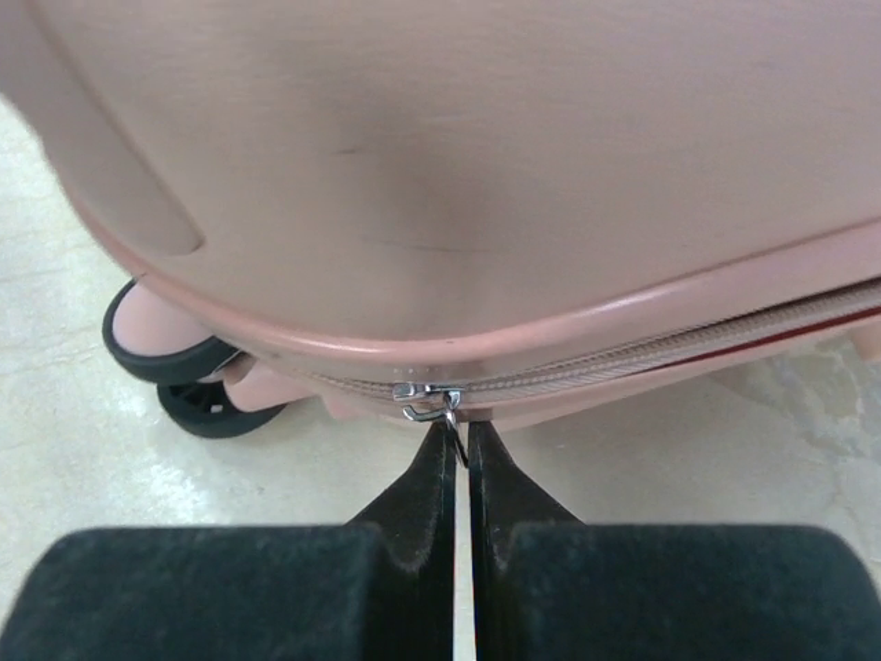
Would nudging the black tyre seen at [196, 402] leftward in the camera's view give it more room from the zip seen at [532, 382]?
Yes.

From the camera's view, which side of the zip seen at [532, 382] should you push, left or right, to slide it toward the black tyre seen at [196, 402]?
Right.

Pulled directly away from the camera, would the black tyre seen at [196, 402] lead the way ahead of the zip seen at [532, 382]?
Yes.

